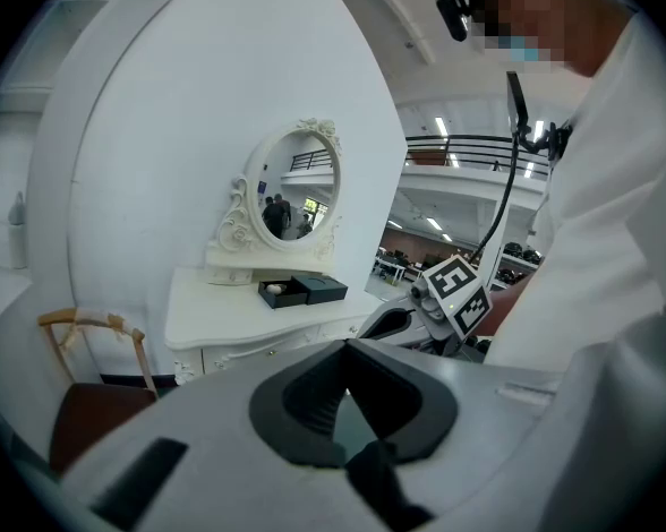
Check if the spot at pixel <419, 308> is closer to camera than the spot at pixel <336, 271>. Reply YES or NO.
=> YES.
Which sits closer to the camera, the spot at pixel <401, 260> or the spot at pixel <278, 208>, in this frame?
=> The spot at pixel <278, 208> sits closer.
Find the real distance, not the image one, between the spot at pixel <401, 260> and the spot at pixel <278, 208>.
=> About 619 centimetres.
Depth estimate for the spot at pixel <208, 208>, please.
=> Depth: 65 centimetres.
